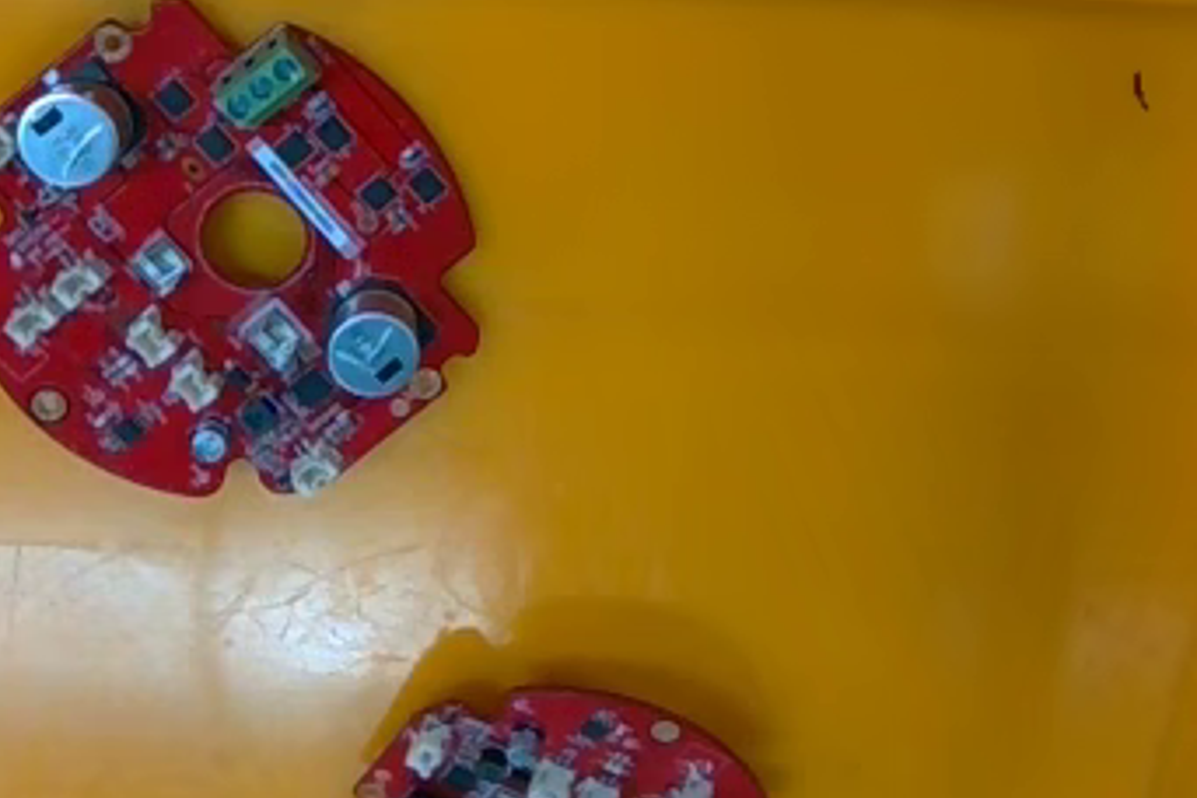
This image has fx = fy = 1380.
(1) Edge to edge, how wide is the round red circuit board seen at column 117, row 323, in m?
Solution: 0.091
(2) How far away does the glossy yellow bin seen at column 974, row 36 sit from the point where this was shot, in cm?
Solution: 25.1
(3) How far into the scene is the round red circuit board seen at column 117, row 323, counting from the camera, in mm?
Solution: 252
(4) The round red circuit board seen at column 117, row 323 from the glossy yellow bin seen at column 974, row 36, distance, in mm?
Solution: 165
